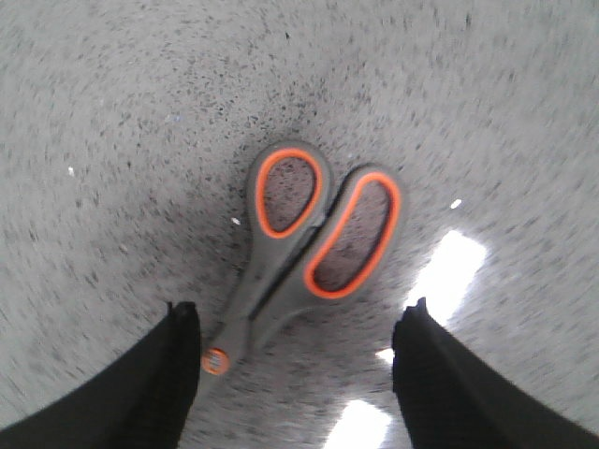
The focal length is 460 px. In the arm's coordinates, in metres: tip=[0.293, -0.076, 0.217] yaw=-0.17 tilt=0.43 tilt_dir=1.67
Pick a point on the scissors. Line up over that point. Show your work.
Scissors: pixel (277, 289)
Going straight down, the gripper lands at: (318, 289)
Offset right in the image ≈ -0.019 m
Offset up in the image ≈ 0.000 m
Image right, in the arm's axes = (cos(yaw), sin(yaw)) = (cos(-0.17), sin(-0.17)) = (0.986, -0.169)
Image up, in the arm's axes = (-sin(yaw), cos(yaw)) = (0.169, 0.986)
Move = offset right · image right + offset up · image up = -0.019 · (0.986, -0.169) + 0.000 · (0.169, 0.986) = (-0.019, 0.003) m
Target = tip + move = (0.293, -0.076) + (-0.019, 0.003) = (0.274, -0.073) m
Length of the move = √((-0.019)² + 0.003²) = 0.019 m
Already lined up (within 0.02 m)? 0.019 < 0.02, so yes
